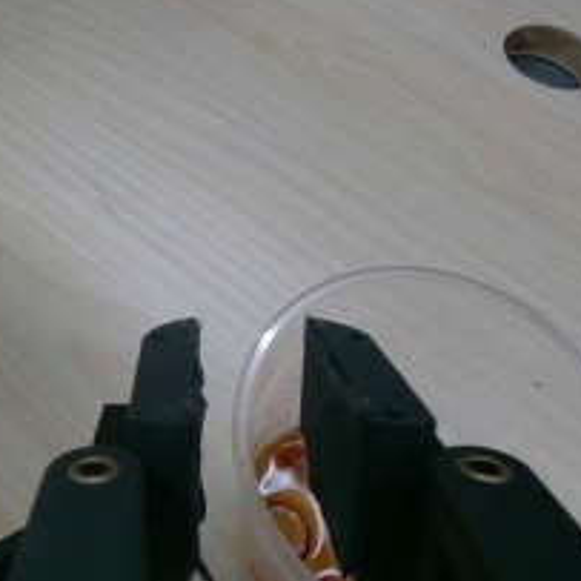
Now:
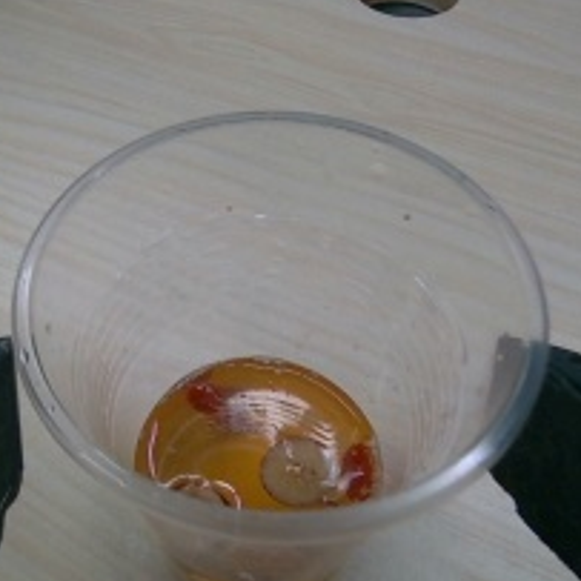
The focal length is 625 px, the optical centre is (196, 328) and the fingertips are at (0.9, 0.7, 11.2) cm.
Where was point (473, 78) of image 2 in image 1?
out of view
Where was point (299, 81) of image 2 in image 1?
[430, 133]
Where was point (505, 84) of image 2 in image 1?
out of view
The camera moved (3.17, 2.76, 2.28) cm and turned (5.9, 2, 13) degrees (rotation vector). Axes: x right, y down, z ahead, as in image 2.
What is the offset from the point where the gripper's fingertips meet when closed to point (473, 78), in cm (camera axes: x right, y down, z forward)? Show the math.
Same point in image 1: out of view, so can't triangulate
Depth by eye ≈ 26.4 cm
Right of the camera ≈ 11.8 cm
Down from the camera ≈ -10.7 cm
From the fingertips = (right, down, depth) - fingertips = (11.8, -10.7, 26.4) - (0.9, 0.7, 11.2) = (10.9, -11.4, 15.2) cm
Would the fingertips close on that exact spot? no
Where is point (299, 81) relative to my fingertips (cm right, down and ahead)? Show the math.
Same point in image 1: (430, 133)
Lens distortion: small
Corrected for the turn = (430, 133) rotated by (-5.9, -2, -13) degrees = (359, 160)
Shift in y = 160 - 81 = 79 px
Pixels from centre = 160 - 328 = -168 px
Depth = (focal length × move down - pixels from centre × move ahead) / shift = (625 × 2.76 - (-168) × 2.28) / 79 = (1725 - (-383.04)) / 79 = 2108.04 / 79 = 26.7 cm
Right of the camera = (x - centre x) × depth / focal length = (299 - 196) × 26.7 / 625 = 4.4 cm
Down from the camera = (y - centre y) × depth / focal length = (81 - 328) × 26.7 / 625 = -10.6 cm
From the fingertips = (right, down, depth) - fingertips = (4.4, -10.6, 26.7) - (0.9, 0.7, 11.2) = (3.5, -11.3, 15.5) cm
Would the fingertips close on that exact spot? no
